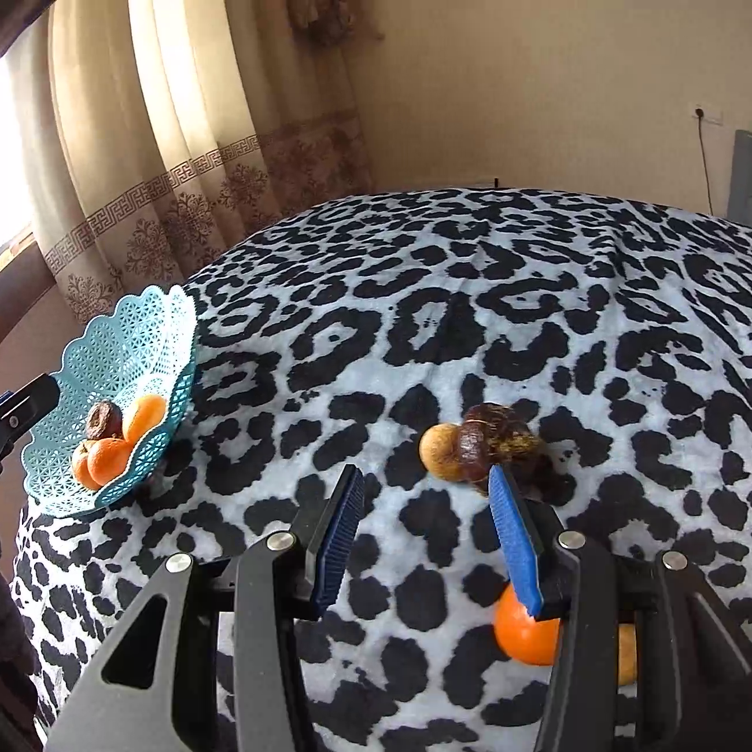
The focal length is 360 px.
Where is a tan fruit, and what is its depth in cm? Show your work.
Location: (438, 450)
Edges: (437, 425), (446, 480)
Size in the image = √((446 - 437)² + (480 - 425)²) = 56 px
True size ≈ 2.5 cm
Depth = focal length · true size / size in the image = 360 · 2.5 / 56 = 16.1 cm
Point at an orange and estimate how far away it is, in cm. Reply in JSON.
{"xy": [525, 634], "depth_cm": 9.0}
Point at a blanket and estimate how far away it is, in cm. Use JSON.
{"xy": [545, 290], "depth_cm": 24.1}
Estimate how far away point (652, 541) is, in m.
0.12
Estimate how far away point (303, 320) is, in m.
0.27
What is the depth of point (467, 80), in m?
1.05
